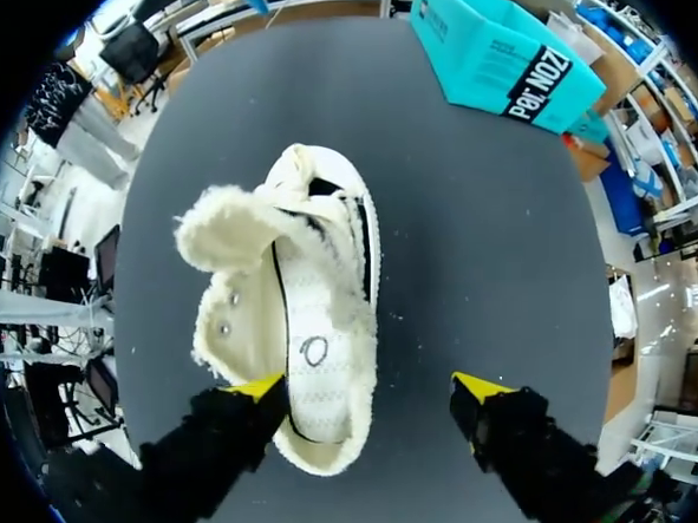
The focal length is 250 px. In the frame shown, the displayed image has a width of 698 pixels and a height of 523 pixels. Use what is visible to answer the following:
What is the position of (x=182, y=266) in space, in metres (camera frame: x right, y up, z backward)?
(-0.178, -0.001, -0.222)

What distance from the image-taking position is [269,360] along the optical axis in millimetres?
163

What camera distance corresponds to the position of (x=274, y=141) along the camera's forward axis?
253 millimetres

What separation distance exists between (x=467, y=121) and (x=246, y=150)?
27.5 cm

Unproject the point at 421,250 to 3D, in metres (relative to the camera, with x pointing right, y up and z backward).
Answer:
(0.065, 0.010, -0.217)

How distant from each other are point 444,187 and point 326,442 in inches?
10.23

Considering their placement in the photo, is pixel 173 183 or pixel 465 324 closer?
pixel 465 324

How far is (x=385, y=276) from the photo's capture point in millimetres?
212

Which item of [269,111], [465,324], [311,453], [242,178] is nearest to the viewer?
[311,453]

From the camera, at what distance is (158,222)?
0.777 ft

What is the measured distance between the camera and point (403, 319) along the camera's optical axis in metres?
0.20

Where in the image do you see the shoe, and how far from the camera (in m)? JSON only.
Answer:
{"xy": [310, 322], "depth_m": 0.183}

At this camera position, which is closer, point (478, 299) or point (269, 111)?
point (478, 299)

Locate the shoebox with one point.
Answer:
(498, 57)

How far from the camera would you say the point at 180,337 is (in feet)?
0.67

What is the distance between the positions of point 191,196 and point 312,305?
0.659 ft

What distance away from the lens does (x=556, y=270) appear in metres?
0.21

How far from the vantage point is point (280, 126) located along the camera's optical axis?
0.849 feet

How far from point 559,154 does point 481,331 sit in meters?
0.32
